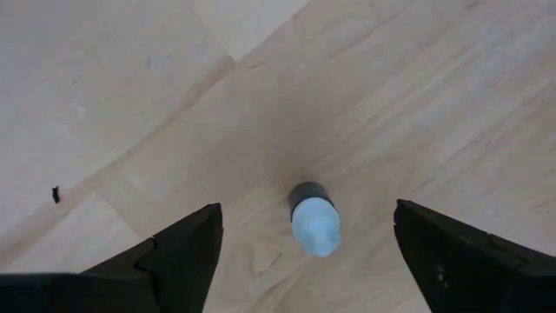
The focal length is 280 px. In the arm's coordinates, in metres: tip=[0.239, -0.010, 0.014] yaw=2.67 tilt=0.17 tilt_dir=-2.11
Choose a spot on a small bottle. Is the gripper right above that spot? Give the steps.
Small bottle: pixel (315, 217)
Going straight down, the gripper lands at: (306, 207)
Offset right in the picture ≈ 0.004 m
Offset up in the picture ≈ -0.003 m
Picture right, in the arm's axes = (cos(yaw), sin(yaw)) = (cos(2.67), sin(2.67)) = (-0.891, 0.454)
Picture up, in the arm's axes = (-sin(yaw), cos(yaw)) = (-0.454, -0.891)
Move = offset right × picture right + offset up × picture up = 0.004 × (-0.891, 0.454) + (-0.003) × (-0.454, -0.891) = (-0.002, 0.004) m
Goal = tip + move = (0.239, -0.010) + (-0.002, 0.004) = (0.237, -0.006) m
Distance to move = √((-0.002)² + 0.004²) = 0.004 m
Lined up (within 0.02 m)? 0.004 < 0.02, so yes
